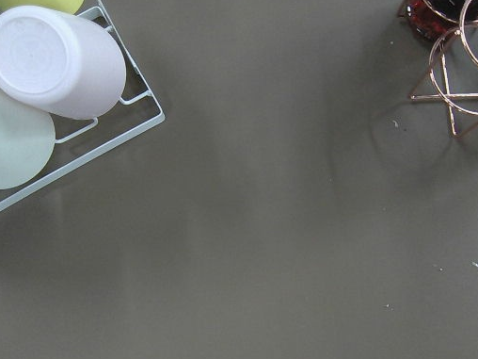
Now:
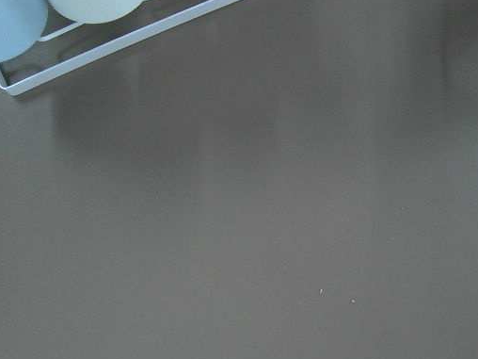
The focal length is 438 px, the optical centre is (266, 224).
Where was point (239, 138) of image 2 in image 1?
[155, 252]
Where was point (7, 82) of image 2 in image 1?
out of view
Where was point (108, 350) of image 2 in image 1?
out of view
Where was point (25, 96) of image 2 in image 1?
out of view
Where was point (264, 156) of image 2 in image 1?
[179, 266]
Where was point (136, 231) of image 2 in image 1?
[69, 348]
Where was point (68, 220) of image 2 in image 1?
[7, 344]
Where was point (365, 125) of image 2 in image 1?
[266, 227]
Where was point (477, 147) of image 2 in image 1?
[368, 235]
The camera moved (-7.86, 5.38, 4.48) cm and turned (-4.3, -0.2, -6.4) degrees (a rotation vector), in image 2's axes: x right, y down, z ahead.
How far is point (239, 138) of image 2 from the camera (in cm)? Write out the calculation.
In image 1: (155, 252)
Lens distortion: small
Without the rotation = (155, 252) rotated by (4.3, 0.2, 6.4) degrees = (156, 207)
Parallax in x = 156 - 239 = -83 px
Pixels from centre = 156 - 266 = -110 px
Depth = (focal length * move right - pixels from centre * move ahead) / parallax = (438 * (-7.86) - (-110) * 4.48) / (-83) = (-3442.68 - (-492.8)) / (-83) = -2949.88 / (-83) = 35.5 cm
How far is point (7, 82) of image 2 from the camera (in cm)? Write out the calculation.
In image 1: out of view, so can't triangulate
Depth by eye ~ 35.1 cm
